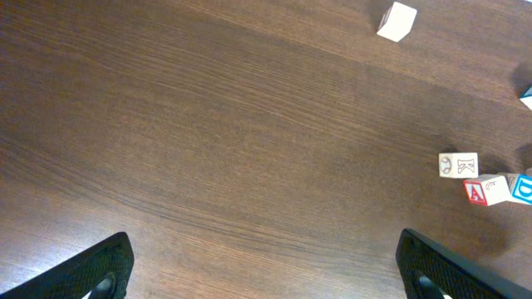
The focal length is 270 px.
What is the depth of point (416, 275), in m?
0.084
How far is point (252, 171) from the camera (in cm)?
34.5
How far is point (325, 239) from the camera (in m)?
0.345
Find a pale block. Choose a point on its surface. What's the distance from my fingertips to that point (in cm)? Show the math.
Where the fingertips would meet: at (264, 245), depth ~ 9.5 cm
Pale block: at (486, 188), depth ~ 32.2 cm
Ahead = object depth - fingertip depth = 32.2 - 9.5 = 22.7 cm
Right of the fingertips ~ 26.7 cm
Down from the fingertips ~ 1.2 cm
Distance = sqrt(ahead**2 + right**2 + down**2) = sqrt(22.7**2 + 26.7**2 + 1.2**2) = 35.1 cm
